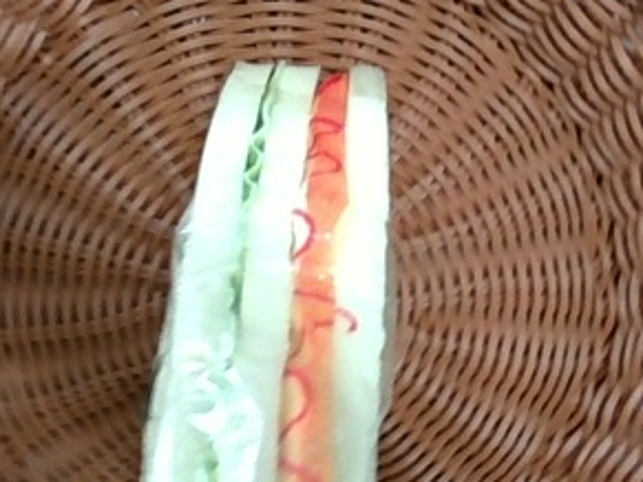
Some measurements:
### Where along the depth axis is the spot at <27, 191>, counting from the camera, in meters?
About 0.275 meters

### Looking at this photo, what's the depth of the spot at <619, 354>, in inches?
About 11.3 inches

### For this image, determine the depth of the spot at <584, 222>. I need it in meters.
About 0.286 meters

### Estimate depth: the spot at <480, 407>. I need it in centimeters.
About 29.4 centimeters

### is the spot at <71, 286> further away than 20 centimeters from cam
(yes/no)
Yes

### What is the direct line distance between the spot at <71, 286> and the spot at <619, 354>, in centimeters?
About 18.4 centimeters

